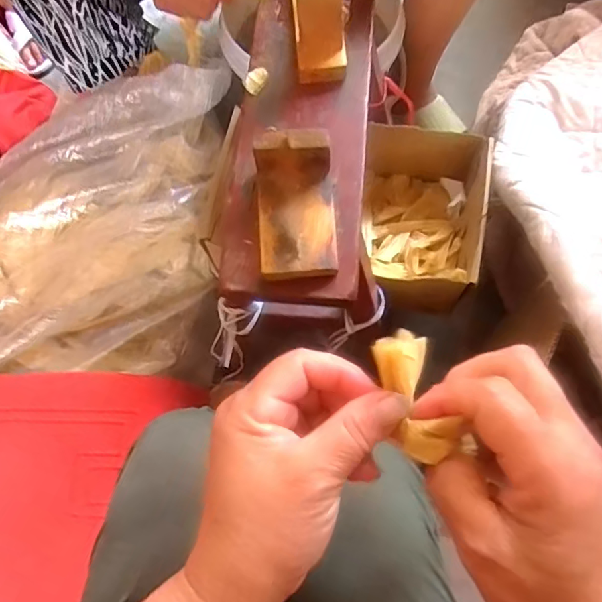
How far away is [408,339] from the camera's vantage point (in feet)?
0.76

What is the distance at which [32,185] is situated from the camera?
29.60 inches

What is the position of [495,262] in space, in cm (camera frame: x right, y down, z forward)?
(31.7, -6.2, 85.9)

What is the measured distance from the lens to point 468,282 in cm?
60.8

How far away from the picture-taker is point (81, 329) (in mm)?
736

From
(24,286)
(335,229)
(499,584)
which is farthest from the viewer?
(24,286)

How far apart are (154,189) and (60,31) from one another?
267mm

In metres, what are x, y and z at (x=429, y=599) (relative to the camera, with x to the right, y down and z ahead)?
(0.077, 0.179, 0.317)

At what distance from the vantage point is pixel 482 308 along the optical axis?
2.830 ft

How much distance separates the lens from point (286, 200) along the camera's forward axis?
445mm

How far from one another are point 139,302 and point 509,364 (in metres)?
0.63

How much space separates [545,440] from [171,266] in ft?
2.15

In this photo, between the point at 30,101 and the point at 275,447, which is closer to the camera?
the point at 275,447

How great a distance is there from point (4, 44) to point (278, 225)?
94.9 centimetres

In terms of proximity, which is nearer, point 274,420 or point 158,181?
point 274,420

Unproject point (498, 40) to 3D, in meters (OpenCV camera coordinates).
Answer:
(0.390, -0.514, 1.044)

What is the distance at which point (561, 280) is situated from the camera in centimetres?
49.5

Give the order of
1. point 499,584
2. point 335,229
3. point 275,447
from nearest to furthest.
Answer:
1. point 499,584
2. point 275,447
3. point 335,229

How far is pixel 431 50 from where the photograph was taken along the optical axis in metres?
0.85

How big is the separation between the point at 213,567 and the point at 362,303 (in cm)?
41.8

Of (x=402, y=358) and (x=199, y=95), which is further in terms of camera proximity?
(x=199, y=95)

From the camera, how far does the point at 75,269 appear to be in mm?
762

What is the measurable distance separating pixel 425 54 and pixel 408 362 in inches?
30.53
